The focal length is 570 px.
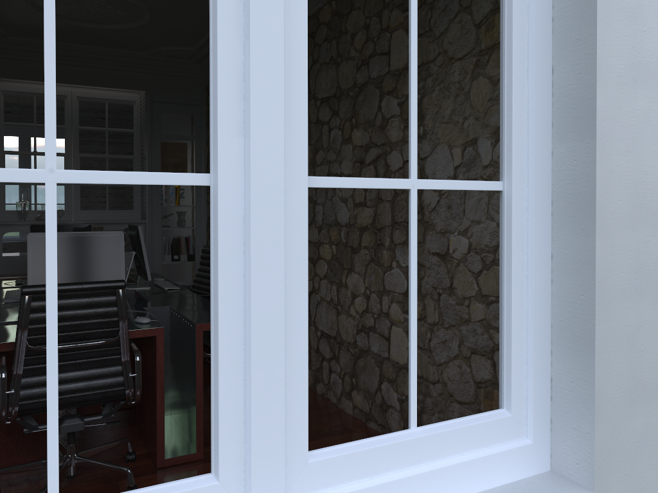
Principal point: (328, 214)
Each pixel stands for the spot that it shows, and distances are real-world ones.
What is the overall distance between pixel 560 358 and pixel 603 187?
60 cm

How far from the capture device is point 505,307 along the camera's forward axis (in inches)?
55.3

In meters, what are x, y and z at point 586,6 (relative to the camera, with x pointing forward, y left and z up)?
(1.34, -0.61, 0.49)

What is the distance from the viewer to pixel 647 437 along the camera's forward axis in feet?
6.04

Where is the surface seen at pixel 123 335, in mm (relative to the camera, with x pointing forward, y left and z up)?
(2622, 946, -557)

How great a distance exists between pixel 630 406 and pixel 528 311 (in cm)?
70

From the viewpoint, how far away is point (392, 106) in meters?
3.24

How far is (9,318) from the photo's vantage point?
10.4 feet

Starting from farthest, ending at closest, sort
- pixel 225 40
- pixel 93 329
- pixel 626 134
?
pixel 93 329 > pixel 626 134 > pixel 225 40

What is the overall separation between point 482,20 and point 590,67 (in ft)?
4.57

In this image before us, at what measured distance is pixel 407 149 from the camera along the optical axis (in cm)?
313

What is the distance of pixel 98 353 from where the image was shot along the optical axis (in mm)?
2622

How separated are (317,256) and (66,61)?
3747mm

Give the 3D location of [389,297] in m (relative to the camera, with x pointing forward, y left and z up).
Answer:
(3.30, -0.35, -0.48)

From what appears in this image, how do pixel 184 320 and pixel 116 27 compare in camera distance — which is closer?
pixel 184 320

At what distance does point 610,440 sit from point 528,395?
0.56 m

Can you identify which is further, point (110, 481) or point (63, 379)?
point (110, 481)

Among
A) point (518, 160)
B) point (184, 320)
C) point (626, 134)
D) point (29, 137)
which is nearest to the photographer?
point (518, 160)

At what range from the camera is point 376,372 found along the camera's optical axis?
11.3 feet

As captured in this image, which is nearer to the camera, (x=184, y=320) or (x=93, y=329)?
(x=93, y=329)

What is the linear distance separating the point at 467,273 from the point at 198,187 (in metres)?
4.57

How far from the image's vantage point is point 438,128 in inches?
114

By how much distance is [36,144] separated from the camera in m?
6.22
